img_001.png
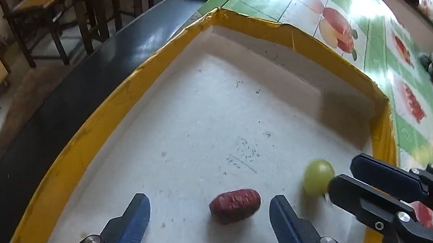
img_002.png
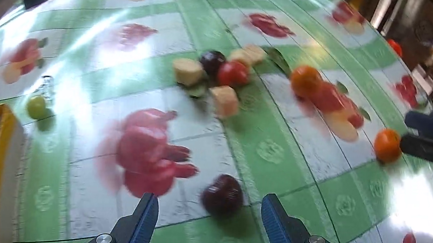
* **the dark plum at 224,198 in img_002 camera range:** 13.8 cm
